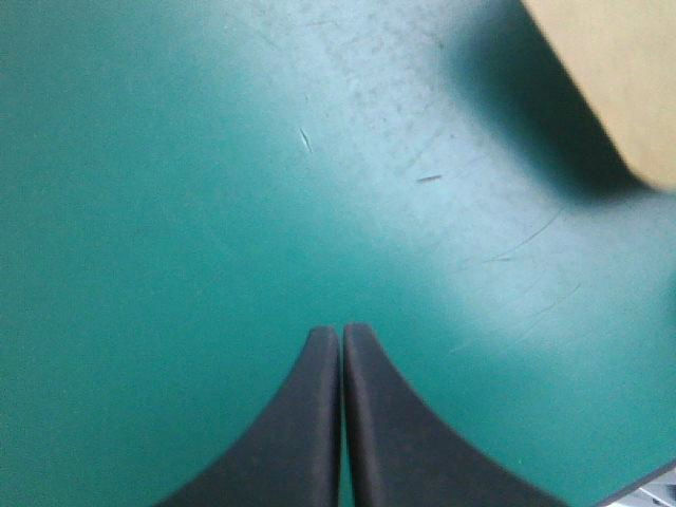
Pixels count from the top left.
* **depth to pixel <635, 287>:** 182 mm.
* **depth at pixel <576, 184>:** 186 mm.
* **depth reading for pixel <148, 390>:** 206 mm.
